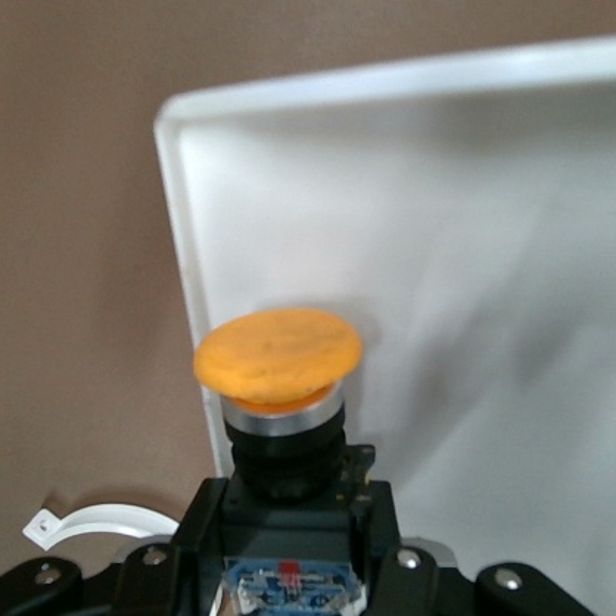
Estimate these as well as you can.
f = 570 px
A grasp on the orange-yellow-capped button requires a jaw opening of about 3.3 cm.
The orange-yellow-capped button is at a depth of 11.2 cm.
